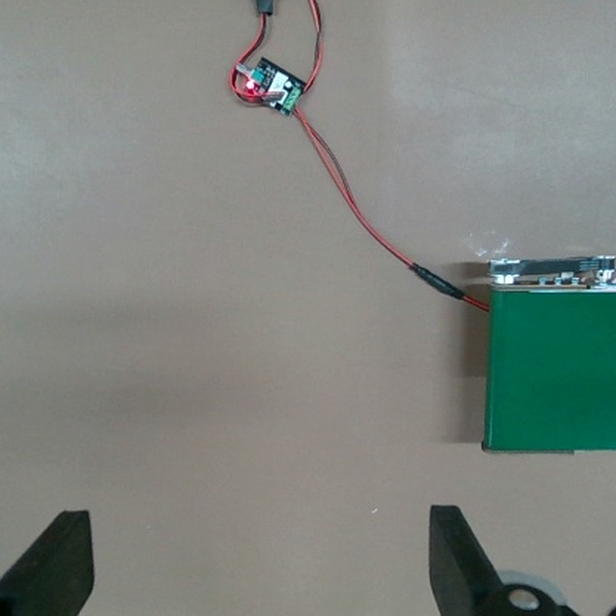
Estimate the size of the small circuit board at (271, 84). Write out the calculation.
Physical size: about 5.1 cm
Opposite edges: (250, 72), (297, 100)
Apparent size = sqrt((297 - 250)^2 + (100 - 72)^2) = 55 px
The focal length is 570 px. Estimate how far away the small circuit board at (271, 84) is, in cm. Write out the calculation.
Depth = focal length * physical size / apparent size = 570 * 5.1 / 55 = 52.9 cm
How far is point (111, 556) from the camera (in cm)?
63.9
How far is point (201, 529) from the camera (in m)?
0.63
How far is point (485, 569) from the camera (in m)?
0.12
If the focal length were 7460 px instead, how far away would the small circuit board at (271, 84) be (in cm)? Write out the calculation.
Depth = focal length * physical size / apparent size = 7460 * 5.1 / 55 = 691.7 cm
